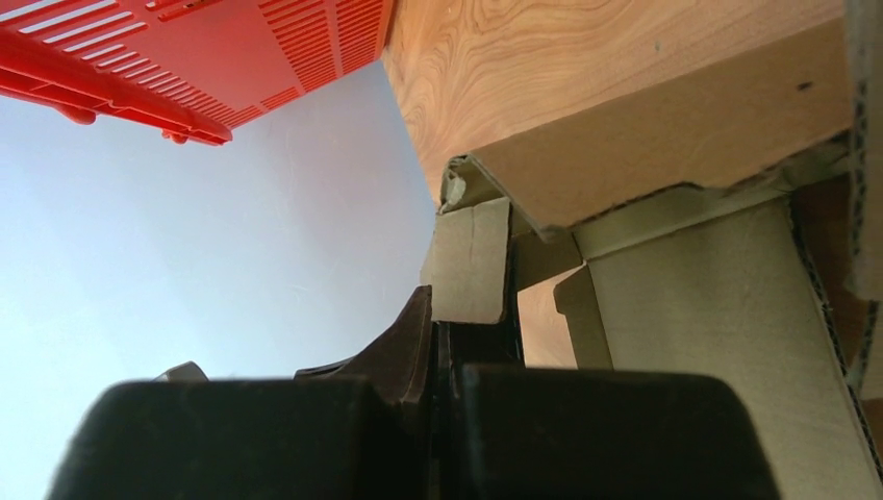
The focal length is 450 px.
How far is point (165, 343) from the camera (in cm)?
67.1
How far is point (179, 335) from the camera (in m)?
0.673
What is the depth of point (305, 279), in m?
0.693
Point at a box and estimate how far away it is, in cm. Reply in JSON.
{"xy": [697, 292], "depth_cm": 14.6}
